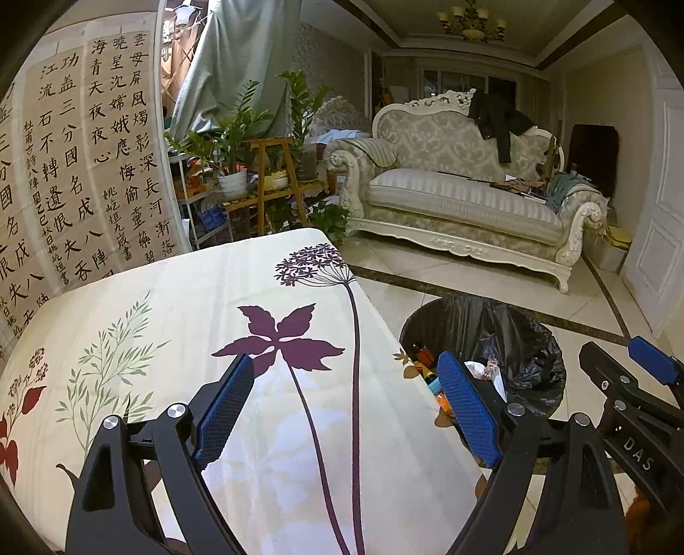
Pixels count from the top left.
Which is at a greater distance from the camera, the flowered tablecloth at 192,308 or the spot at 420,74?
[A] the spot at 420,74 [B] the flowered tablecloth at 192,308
A
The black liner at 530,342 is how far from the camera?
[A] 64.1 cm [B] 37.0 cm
B
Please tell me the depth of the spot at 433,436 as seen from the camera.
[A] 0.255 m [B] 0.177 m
B
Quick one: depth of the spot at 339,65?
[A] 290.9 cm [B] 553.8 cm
A
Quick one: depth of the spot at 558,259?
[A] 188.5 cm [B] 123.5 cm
B
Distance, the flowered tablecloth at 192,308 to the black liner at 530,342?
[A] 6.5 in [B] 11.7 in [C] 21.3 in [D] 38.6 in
C
